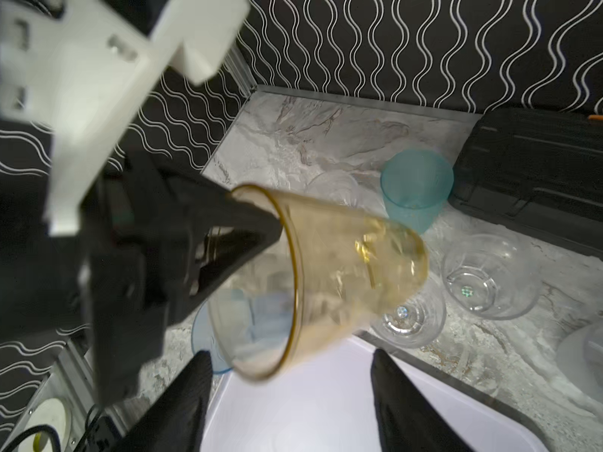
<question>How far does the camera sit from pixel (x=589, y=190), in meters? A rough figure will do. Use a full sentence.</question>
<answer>The camera is separated from pixel (x=589, y=190) by 0.30 m.</answer>
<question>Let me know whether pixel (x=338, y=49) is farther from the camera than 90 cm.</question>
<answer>No</answer>
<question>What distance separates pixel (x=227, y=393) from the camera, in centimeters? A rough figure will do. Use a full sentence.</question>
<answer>Measured from the camera, pixel (x=227, y=393) is 39 cm away.</answer>
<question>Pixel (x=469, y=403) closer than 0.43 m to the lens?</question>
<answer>Yes</answer>
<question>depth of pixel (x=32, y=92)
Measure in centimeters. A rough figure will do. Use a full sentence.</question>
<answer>The distance from the camera to pixel (x=32, y=92) is 7 cm.</answer>
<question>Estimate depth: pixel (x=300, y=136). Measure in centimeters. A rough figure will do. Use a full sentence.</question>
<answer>From the viewpoint of this photo, pixel (x=300, y=136) is 55 cm away.</answer>
